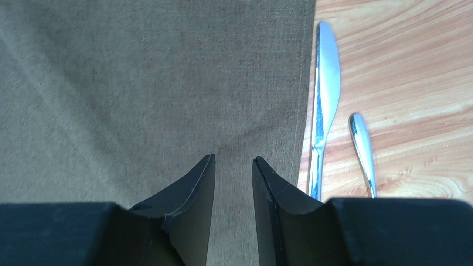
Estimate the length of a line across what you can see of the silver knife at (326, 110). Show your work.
Real size ≈ 2.0 cm
Opposite edges: (313, 110), (335, 111)
Size in pixels = √((335 - 313)² + (111 - 110)²) = 22 px
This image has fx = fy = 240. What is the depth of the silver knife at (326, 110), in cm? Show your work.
Depth = focal length · real size / size in pixels = 240 · 2.0 / 22 = 21.8 cm
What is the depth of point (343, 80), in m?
0.216
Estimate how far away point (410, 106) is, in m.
0.217
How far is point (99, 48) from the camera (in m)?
0.225
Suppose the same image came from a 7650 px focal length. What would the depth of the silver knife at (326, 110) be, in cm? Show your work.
Depth = focal length · real size / size in pixels = 7650 · 2.0 / 22 = 695.5 cm
